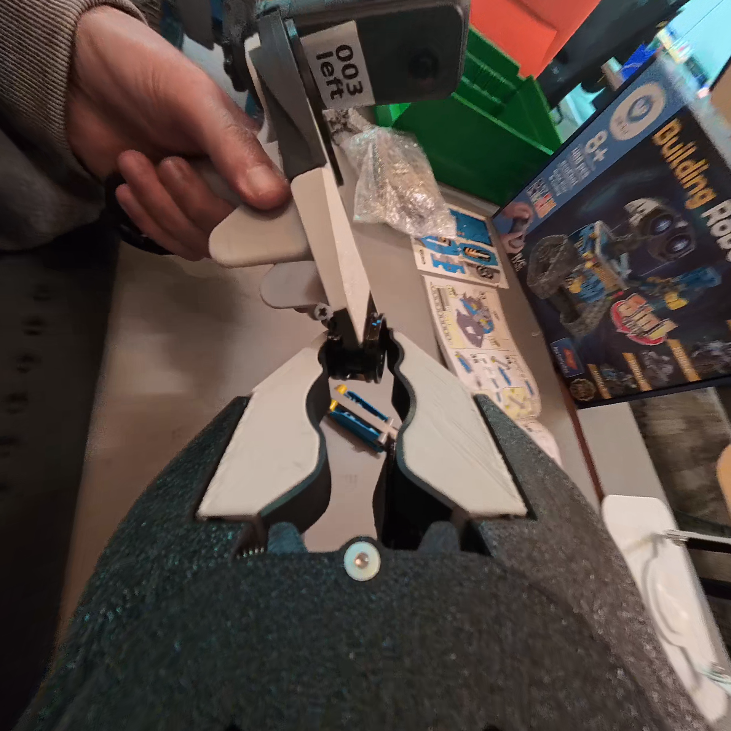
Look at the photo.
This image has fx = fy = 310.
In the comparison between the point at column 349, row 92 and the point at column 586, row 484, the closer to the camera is the point at column 349, row 92.
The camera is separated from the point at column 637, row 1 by 76.7 cm.
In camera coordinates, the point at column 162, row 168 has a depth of 14.2 cm.
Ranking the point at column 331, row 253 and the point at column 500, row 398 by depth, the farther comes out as the point at column 500, row 398.
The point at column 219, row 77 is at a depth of 31.7 cm.
